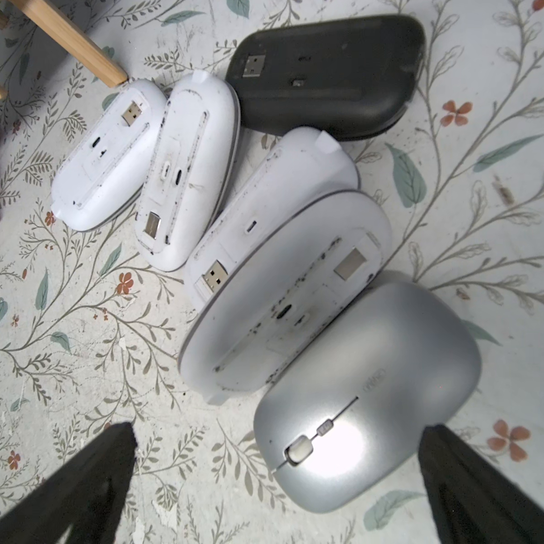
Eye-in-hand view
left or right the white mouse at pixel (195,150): left
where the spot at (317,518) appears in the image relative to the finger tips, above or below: below
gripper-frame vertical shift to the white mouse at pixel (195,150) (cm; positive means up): 7
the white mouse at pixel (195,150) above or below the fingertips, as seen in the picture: above
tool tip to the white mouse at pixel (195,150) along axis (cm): 12
